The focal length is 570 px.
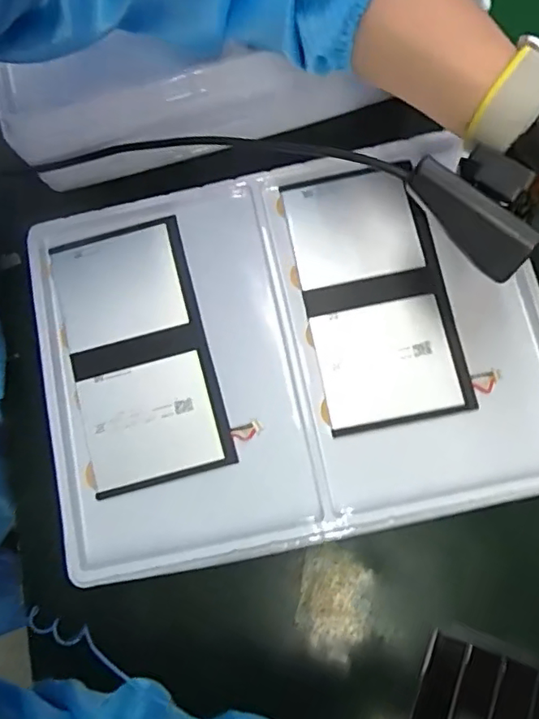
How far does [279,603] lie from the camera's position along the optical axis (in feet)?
1.275

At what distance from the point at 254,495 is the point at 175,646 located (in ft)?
0.358

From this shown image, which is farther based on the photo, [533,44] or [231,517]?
[231,517]

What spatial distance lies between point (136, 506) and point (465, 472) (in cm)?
20.6

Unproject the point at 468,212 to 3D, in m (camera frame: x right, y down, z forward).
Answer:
(0.098, -0.072, 0.277)

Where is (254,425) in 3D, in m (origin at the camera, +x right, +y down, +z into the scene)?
(-0.010, 0.042, 0.364)

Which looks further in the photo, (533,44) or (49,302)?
(49,302)

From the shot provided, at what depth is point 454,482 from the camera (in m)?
0.344

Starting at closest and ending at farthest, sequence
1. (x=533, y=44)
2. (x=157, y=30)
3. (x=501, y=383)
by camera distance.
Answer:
(x=533, y=44), (x=157, y=30), (x=501, y=383)

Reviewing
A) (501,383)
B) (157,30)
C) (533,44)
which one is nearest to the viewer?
(533,44)

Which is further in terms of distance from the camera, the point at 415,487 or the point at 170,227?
the point at 170,227

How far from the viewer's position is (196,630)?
372mm

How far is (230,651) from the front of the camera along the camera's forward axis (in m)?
0.366

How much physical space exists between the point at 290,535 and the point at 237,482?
4.6cm

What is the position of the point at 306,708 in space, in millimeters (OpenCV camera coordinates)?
(23, 213, 348)

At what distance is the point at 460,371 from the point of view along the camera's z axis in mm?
362

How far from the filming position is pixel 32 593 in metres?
0.374

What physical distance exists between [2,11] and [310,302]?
23.1cm

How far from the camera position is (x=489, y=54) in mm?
267

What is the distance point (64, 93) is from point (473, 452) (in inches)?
14.08

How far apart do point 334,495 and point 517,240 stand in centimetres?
17.9

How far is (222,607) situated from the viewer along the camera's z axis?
1.260 feet

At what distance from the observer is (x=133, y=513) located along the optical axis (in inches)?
14.13
